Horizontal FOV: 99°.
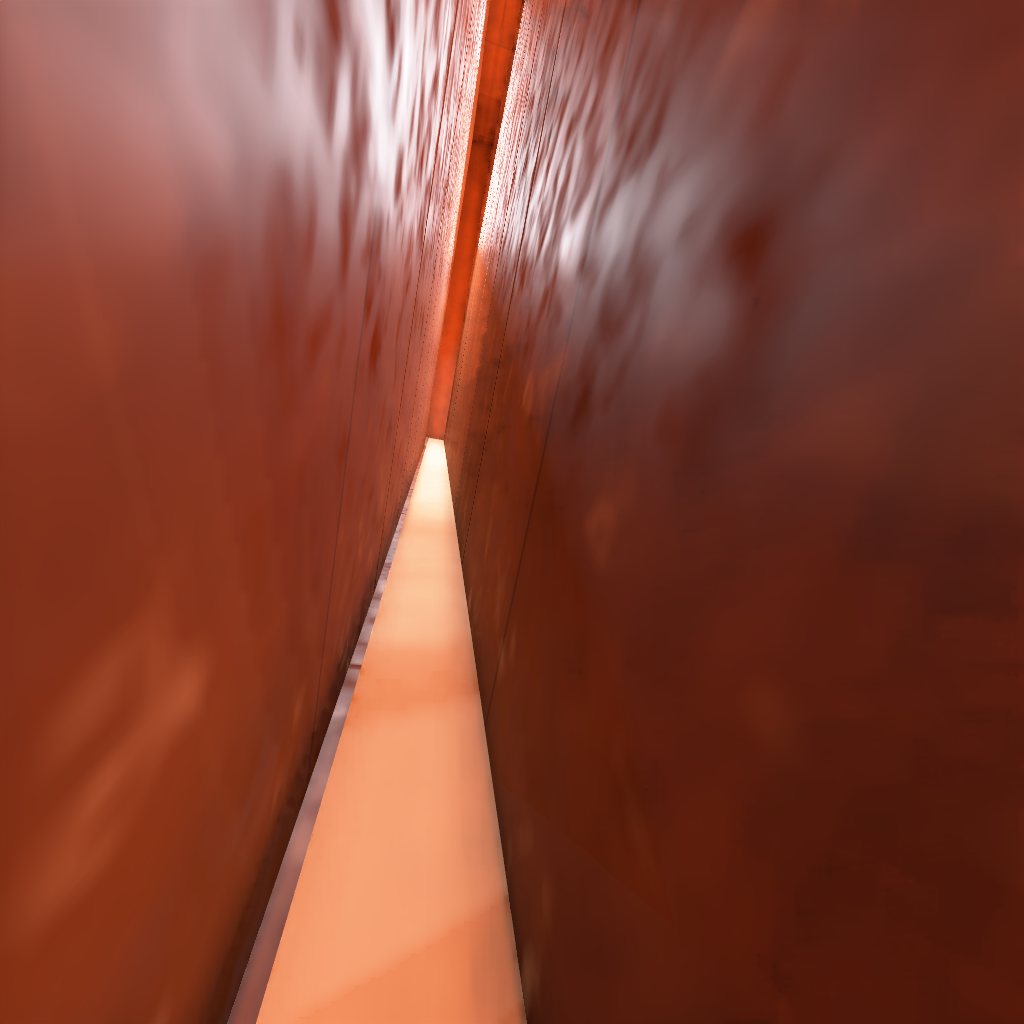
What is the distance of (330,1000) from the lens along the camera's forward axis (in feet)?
0.544

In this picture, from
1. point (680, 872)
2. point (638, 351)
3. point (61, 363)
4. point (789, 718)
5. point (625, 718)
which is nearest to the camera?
point (61, 363)

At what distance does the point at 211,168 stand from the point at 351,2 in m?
0.122

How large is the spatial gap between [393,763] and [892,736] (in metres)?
0.283

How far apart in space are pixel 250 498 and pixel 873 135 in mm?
165

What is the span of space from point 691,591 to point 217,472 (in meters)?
0.122

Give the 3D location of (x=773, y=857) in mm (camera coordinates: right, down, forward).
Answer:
(47, 62, 78)

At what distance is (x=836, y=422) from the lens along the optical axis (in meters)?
0.080

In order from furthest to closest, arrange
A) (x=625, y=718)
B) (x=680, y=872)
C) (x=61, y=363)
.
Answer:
(x=625, y=718) > (x=680, y=872) > (x=61, y=363)

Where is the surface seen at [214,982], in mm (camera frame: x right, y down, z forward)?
(-115, 181, 168)

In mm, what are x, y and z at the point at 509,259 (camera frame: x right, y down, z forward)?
(-4, -388, 669)

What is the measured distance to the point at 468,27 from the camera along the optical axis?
72.7cm

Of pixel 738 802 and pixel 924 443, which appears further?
pixel 738 802

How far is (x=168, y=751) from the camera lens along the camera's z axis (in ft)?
0.337

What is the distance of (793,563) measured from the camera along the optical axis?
8.4 centimetres

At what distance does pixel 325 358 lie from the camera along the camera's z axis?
18.3 cm

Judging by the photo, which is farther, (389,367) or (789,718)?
(389,367)

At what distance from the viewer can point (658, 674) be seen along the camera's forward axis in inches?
4.78

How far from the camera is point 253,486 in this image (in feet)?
0.421

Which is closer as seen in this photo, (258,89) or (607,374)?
(258,89)

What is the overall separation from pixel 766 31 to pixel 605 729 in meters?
0.210

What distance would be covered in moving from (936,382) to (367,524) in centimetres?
41.6

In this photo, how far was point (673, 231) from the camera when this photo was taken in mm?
154
